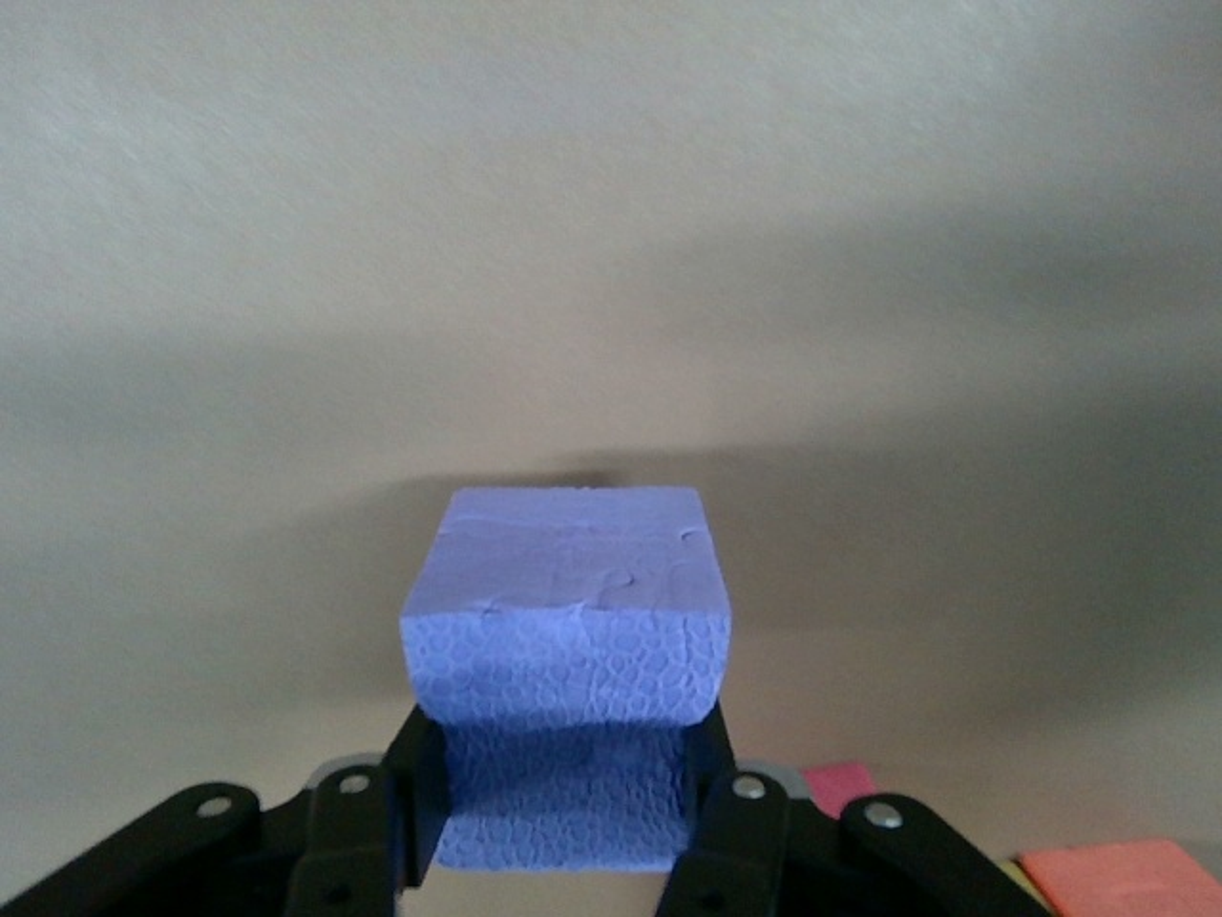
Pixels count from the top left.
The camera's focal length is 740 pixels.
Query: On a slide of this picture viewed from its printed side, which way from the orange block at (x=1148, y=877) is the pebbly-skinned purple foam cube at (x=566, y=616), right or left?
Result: left
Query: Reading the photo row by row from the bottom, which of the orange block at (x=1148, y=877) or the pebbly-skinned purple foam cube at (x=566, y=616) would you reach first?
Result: the orange block
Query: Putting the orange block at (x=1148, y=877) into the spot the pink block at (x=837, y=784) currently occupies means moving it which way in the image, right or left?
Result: left
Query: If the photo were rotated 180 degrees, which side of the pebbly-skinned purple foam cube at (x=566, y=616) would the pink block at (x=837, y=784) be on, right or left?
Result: left
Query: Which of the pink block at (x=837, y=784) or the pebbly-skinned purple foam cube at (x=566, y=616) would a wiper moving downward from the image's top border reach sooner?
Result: the pebbly-skinned purple foam cube
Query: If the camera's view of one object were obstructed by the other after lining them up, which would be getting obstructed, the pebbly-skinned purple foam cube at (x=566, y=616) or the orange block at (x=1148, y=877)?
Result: the orange block
